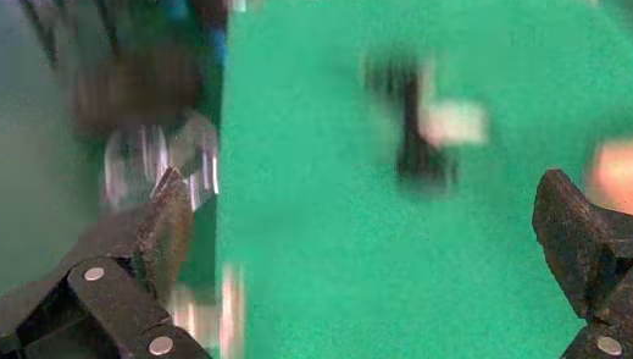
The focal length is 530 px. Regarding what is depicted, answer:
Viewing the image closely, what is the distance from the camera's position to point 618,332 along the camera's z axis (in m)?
0.082

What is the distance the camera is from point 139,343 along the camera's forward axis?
0.084 meters

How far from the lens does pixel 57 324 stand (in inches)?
3.91

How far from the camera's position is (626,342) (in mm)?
80

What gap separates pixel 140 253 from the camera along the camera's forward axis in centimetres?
11.0

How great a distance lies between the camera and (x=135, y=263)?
108 millimetres

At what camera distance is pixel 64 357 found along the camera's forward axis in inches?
3.88

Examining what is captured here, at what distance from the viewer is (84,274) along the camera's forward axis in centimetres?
10.0

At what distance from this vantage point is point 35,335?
0.095 metres
